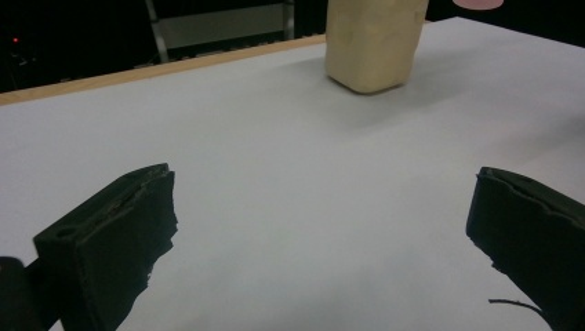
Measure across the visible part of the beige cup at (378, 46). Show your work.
Actual span ≈ 9.5 cm
Opposite edges: (327, 46), (415, 46)
Span in the image = 415 - 327 = 88 px
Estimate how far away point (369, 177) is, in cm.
23.2
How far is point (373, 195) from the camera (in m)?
0.218
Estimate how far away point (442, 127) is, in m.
0.287
